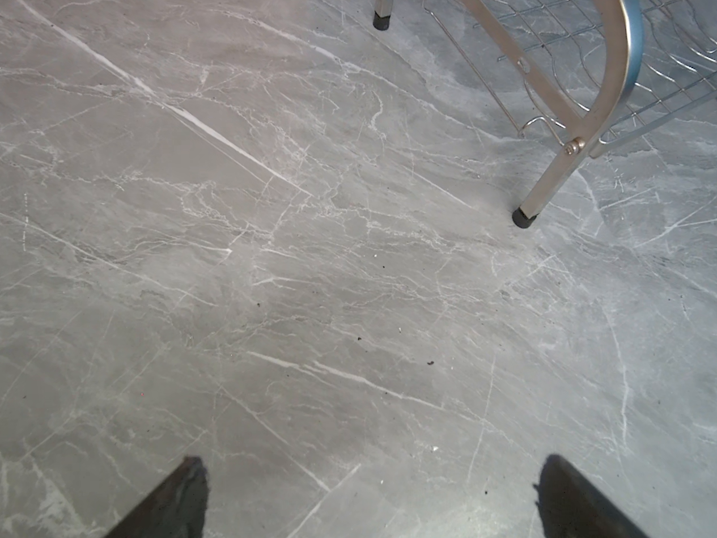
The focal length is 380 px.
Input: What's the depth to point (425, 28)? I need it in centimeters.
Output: I'd estimate 37.7 cm.
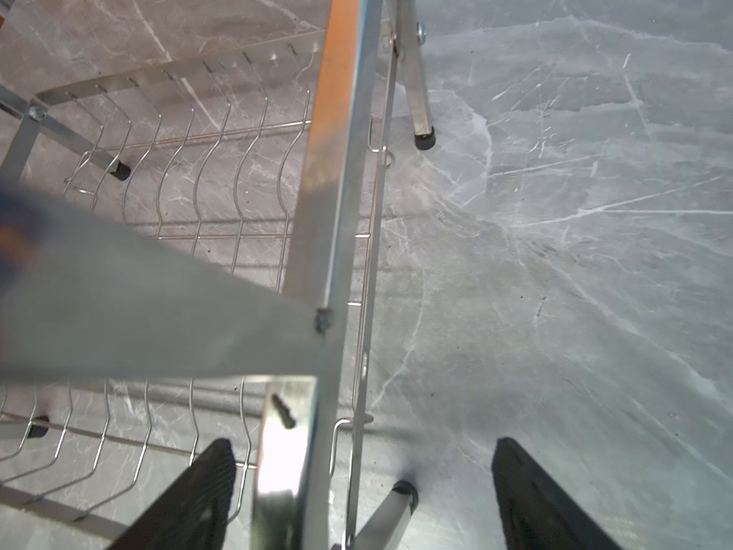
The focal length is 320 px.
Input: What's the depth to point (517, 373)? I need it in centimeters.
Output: I'd estimate 19.1 cm.
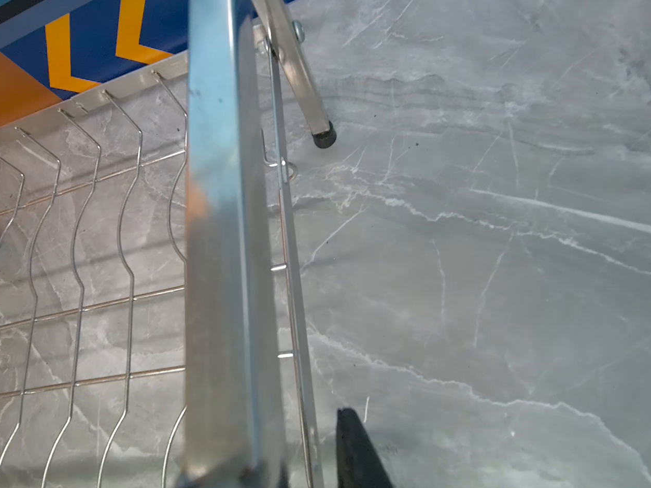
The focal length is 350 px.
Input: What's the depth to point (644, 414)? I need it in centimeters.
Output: I'd estimate 16.6 cm.
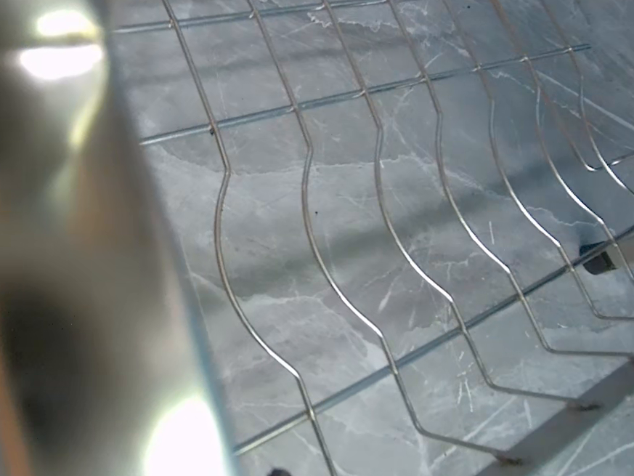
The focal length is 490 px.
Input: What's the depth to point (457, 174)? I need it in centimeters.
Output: I'd estimate 29.7 cm.
